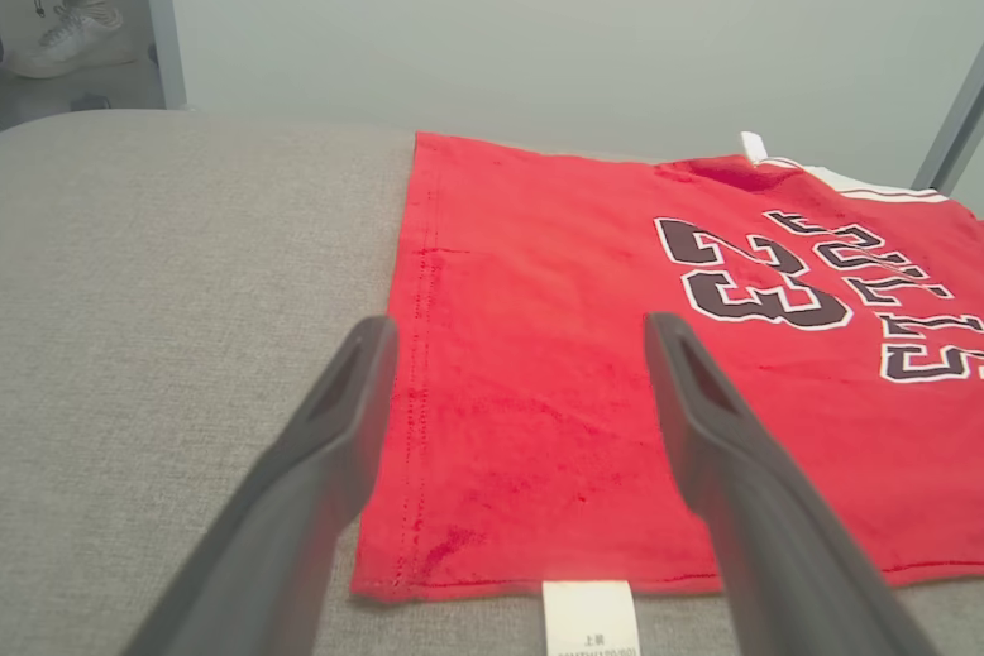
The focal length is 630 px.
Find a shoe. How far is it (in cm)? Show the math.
Location: (84, 43)
Opposite edges: (59, 5), (72, 71)
Size in pixels = √((72 − 59)² + (71 − 5)²) = 67 px
Physical size ≈ 15.2 cm
Depth = focal length × physical size / size in pixels = 630 × 15.2 / 67 = 142.9 cm
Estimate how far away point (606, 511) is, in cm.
20.5
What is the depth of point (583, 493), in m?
0.208
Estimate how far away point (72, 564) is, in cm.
17.5
